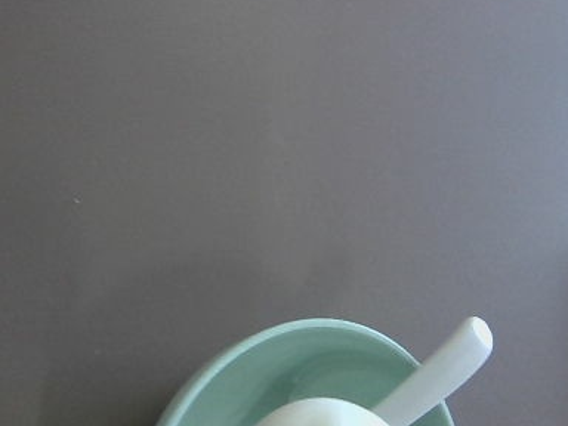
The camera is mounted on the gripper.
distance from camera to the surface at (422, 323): 13.9 inches
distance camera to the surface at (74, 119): 11.2 inches
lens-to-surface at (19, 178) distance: 10.8 inches
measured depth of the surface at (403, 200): 14.0 inches
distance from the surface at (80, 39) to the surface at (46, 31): 0.6 inches
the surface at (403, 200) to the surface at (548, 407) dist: 5.6 inches
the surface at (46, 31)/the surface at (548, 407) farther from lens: The surface at (548, 407)
